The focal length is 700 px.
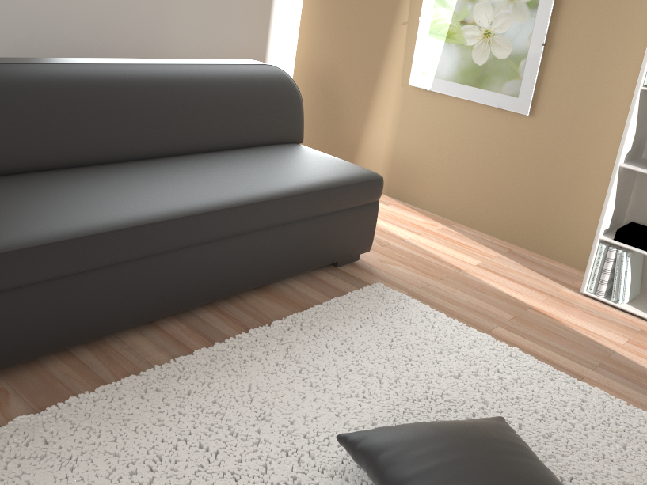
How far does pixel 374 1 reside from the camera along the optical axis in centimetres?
436

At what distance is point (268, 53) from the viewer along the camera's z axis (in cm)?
469

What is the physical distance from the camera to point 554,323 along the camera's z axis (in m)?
3.16

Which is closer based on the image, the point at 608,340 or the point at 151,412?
the point at 151,412

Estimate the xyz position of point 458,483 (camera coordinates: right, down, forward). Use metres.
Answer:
(0.32, 0.58, 1.74)

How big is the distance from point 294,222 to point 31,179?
1.05 metres

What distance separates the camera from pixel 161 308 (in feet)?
8.39

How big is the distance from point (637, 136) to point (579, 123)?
397 mm

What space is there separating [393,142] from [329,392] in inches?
96.1

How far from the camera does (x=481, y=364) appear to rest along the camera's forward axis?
2.65 m

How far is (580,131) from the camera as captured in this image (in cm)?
366

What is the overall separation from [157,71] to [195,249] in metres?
0.95

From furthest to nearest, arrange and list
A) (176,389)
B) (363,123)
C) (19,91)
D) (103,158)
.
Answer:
1. (363,123)
2. (103,158)
3. (19,91)
4. (176,389)

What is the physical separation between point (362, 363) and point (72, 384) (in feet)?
3.20

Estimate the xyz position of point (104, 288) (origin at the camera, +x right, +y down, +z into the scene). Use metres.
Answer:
(-0.72, 0.15, 2.33)

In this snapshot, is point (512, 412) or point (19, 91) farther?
point (19, 91)

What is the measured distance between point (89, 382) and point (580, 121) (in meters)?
2.74

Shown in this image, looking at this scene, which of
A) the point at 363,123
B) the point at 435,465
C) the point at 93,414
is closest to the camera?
the point at 435,465

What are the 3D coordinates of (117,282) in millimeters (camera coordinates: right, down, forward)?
(-691, 131, 2356)

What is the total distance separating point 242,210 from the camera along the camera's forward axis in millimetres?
2645

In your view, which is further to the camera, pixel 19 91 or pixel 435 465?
pixel 19 91

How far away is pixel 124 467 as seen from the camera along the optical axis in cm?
188

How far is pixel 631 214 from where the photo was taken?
3570mm
